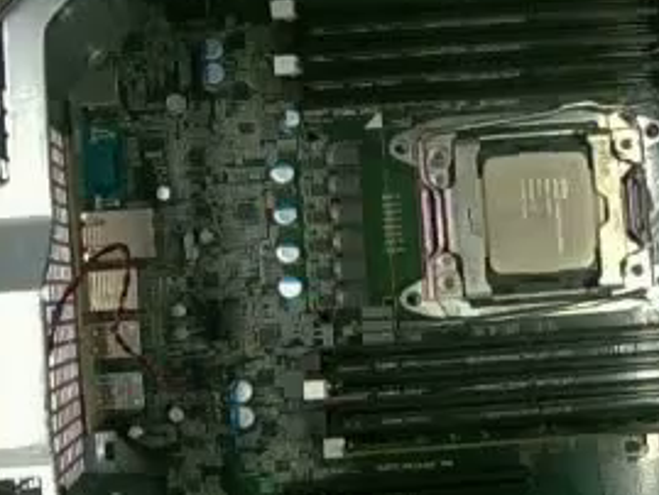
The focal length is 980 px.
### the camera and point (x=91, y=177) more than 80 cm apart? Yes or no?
no

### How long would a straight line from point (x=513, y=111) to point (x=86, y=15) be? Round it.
18 cm

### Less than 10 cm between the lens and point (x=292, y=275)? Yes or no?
no

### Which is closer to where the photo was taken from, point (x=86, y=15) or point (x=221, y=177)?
point (x=86, y=15)

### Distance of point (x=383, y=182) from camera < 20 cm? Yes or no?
no

